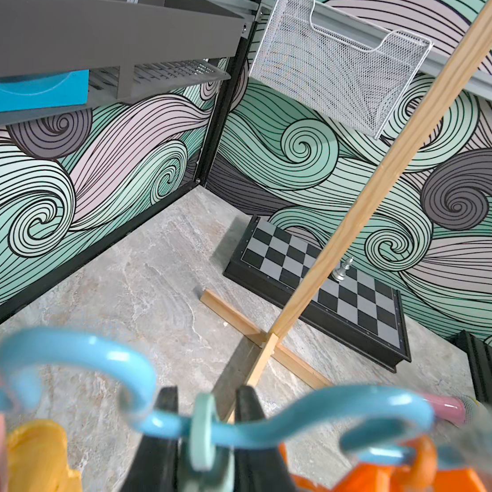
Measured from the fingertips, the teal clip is 3.1 cm away.
